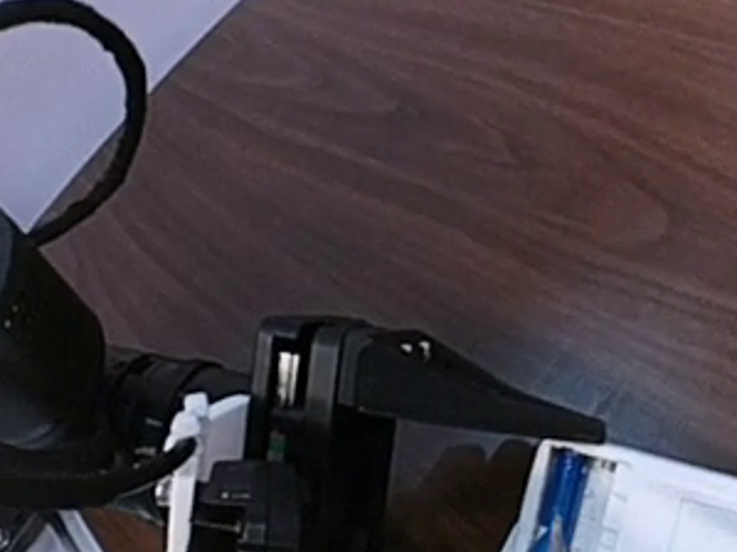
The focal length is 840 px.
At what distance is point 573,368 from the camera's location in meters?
0.311

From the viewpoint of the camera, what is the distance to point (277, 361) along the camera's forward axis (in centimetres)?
24.4

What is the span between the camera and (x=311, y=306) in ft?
1.322

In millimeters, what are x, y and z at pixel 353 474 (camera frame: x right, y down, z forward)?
(-6, 61, 254)

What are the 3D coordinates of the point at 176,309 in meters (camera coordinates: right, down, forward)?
(-0.107, 0.018, 0.459)

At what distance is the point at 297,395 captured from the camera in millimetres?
243

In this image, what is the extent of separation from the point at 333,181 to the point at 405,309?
0.350 ft

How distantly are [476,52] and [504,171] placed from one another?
9.7 cm

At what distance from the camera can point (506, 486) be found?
0.980ft

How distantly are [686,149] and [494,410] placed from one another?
174 millimetres

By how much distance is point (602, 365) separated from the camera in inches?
12.00

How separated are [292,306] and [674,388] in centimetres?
19.5

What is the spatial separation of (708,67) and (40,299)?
0.302 meters

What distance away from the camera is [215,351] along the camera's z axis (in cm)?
42.3

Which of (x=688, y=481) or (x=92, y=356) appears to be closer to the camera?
(x=688, y=481)

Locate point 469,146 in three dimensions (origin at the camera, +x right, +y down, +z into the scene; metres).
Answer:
(0.049, -0.064, 0.410)

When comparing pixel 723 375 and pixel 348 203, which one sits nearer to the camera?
pixel 723 375

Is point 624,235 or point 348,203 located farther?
point 348,203

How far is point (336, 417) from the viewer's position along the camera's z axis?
0.236 m

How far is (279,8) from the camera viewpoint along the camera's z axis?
60.2 cm

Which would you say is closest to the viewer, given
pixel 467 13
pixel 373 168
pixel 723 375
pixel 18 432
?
pixel 18 432

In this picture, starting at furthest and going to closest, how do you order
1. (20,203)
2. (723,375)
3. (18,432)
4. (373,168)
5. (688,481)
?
1. (20,203)
2. (373,168)
3. (723,375)
4. (18,432)
5. (688,481)

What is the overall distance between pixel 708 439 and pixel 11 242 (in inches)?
9.07
